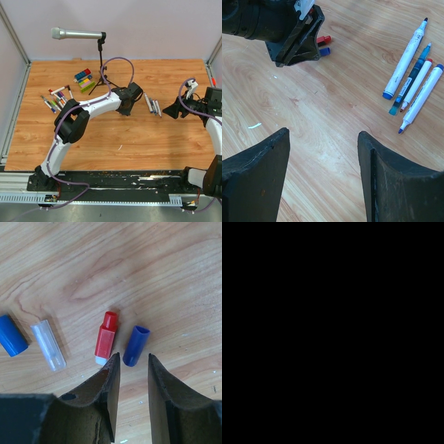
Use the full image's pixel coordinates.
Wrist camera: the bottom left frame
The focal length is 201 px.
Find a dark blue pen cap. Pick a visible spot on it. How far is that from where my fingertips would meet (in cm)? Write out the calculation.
Where the fingertips would meet: pixel (134, 358), depth ≈ 14.9 cm
Dark blue pen cap: pixel (136, 345), depth ≈ 14.6 cm
Ahead = object depth - fingertip depth = 14.6 - 14.9 = -0.3 cm
Right of the fingertips ≈ 0.2 cm
Down from the fingertips ≈ -1.0 cm
Total distance = √(ahead² + right² + down²) = √((-0.3)² + 0.2² + (-1.0)²) = 1.1 cm
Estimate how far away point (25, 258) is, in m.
0.140
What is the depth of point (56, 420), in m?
0.033
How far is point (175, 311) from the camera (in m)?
0.144
